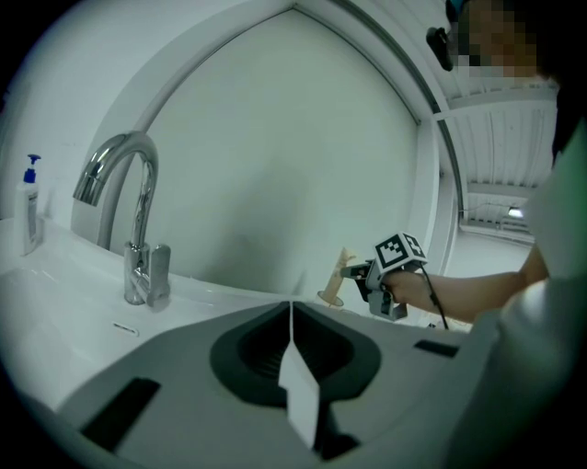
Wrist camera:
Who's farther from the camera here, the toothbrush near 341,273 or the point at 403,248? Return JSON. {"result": "toothbrush near 341,273"}
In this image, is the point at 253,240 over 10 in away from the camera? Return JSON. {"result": true}
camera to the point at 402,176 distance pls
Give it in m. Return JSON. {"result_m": 0.811}
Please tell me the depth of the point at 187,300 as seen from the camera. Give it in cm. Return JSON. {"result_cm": 23.1}
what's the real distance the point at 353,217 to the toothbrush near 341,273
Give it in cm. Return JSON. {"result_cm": 37.5}
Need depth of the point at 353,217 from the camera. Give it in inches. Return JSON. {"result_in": 24.6}
